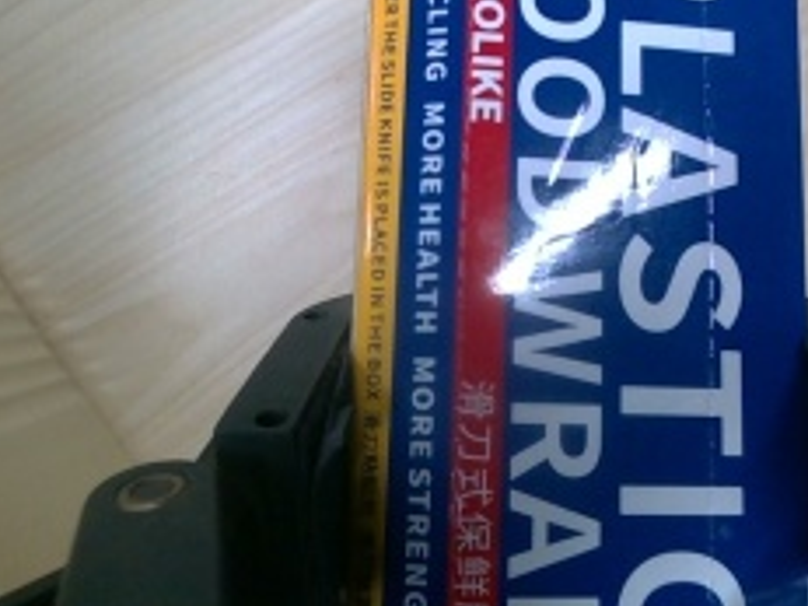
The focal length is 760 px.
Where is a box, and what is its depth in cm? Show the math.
Pixel: (578, 572)
Opposite edges: (358, 301), (802, 301)
Apparent size = 802 − 358 = 444 px
Actual size ≈ 5.4 cm
Depth = focal length × actual size / apparent size = 760 × 5.4 / 444 = 9.2 cm
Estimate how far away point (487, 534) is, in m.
0.09
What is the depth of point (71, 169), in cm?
26.4
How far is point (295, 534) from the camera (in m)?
0.07
